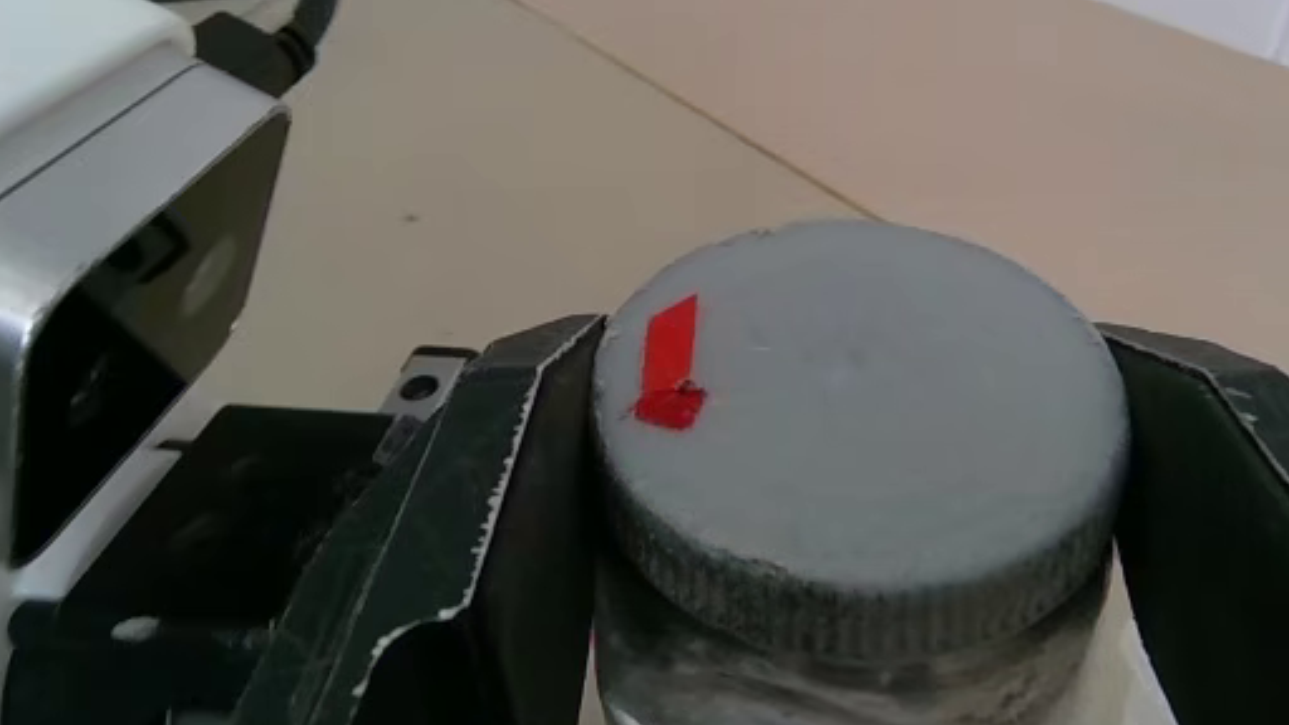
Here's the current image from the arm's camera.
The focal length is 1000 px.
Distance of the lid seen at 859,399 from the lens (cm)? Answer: Roughly 8.3 cm.
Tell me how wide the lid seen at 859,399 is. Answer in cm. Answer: Roughly 4.3 cm.
